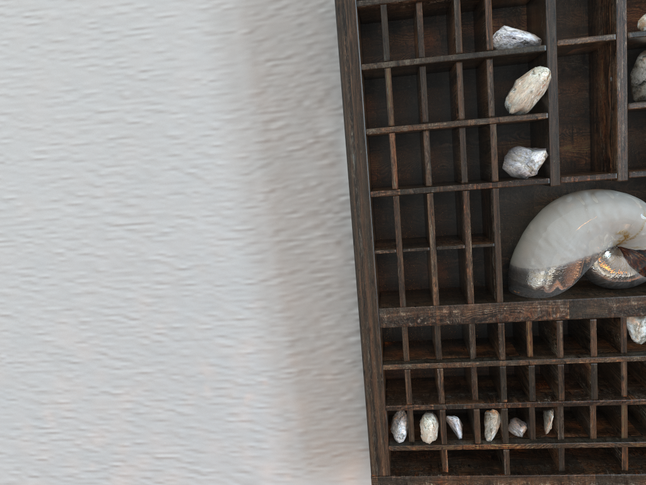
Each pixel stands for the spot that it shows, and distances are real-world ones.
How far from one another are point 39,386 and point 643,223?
51 centimetres

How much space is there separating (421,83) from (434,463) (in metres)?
0.28

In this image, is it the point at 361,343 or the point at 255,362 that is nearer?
the point at 361,343

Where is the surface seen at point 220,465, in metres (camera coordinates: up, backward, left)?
(-0.20, -0.50, 0.09)

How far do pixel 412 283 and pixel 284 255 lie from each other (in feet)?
0.36

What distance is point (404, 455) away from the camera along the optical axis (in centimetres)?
44

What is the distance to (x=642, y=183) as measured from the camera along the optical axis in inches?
16.3

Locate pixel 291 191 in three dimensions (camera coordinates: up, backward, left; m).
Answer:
(0.04, -0.46, 0.03)

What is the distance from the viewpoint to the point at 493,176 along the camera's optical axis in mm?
377

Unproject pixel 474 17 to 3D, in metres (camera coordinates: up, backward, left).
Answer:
(0.16, -0.41, -0.11)

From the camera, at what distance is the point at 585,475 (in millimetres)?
399

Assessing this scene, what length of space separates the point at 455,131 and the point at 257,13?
7.4 inches

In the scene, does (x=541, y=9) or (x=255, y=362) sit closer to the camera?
(x=541, y=9)

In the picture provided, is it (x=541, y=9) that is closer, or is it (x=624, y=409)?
(x=541, y=9)

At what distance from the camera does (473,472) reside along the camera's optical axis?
1.35ft

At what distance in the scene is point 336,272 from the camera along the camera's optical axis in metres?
0.47

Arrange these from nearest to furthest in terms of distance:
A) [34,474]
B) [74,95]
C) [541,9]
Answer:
[541,9] < [74,95] < [34,474]

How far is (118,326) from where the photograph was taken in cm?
50

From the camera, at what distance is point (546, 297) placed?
388 millimetres

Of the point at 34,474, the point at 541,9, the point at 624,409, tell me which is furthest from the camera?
the point at 34,474

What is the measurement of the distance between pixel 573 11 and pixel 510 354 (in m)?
0.25

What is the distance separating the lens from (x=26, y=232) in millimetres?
498

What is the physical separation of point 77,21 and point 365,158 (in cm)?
28
